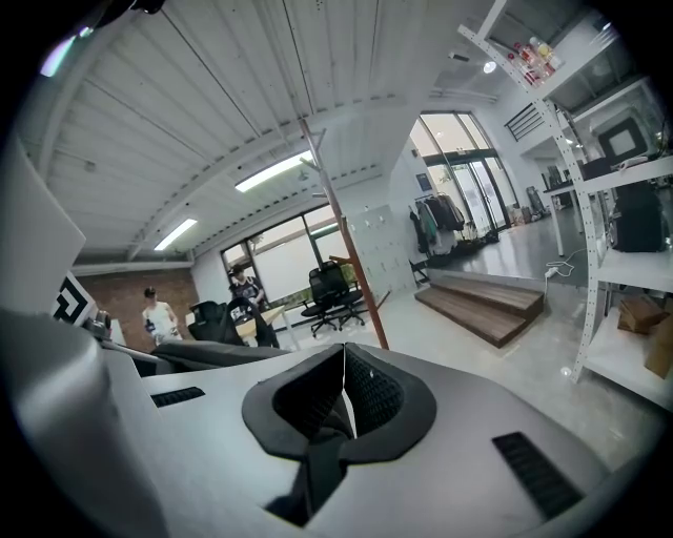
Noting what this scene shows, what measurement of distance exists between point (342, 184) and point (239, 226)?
2685mm

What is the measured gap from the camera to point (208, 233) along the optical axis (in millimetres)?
3232

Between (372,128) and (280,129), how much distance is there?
4.649 feet

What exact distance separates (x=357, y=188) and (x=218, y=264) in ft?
13.37

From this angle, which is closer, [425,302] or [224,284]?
[425,302]

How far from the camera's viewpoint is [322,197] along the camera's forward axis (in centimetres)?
62.4

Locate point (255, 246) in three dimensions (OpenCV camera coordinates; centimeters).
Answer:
(-229.7, -58.0, 377.4)

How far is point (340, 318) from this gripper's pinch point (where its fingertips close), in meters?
2.92

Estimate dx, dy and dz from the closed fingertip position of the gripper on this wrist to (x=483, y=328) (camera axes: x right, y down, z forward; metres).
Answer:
(1.216, 0.465, 0.965)

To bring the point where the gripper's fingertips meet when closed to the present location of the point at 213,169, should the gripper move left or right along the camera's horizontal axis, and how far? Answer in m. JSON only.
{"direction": "left", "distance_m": 1.687}

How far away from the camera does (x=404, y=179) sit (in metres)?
3.34

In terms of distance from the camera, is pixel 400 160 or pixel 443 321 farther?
pixel 400 160

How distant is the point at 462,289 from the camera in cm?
178.3

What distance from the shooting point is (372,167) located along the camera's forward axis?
10.728ft

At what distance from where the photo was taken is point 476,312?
51.92 inches

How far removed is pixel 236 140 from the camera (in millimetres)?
1384

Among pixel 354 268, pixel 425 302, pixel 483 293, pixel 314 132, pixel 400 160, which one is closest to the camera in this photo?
pixel 354 268

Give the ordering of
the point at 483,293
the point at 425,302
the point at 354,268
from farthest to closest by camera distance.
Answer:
the point at 425,302, the point at 483,293, the point at 354,268

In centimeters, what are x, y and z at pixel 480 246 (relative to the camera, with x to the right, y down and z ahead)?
(309.0, -51.1, 295.1)

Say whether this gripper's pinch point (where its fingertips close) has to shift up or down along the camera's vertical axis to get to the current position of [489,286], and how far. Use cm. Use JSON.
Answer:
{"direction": "down", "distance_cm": 15.6}

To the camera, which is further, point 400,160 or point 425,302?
point 400,160

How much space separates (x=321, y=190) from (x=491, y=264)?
11.446ft

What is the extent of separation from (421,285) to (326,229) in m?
2.48

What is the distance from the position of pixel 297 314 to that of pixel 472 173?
6284 millimetres

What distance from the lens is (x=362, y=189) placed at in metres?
3.41

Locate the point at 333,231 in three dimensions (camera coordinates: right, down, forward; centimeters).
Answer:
(-24.1, -89.3, 375.0)

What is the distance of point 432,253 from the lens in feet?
10.49
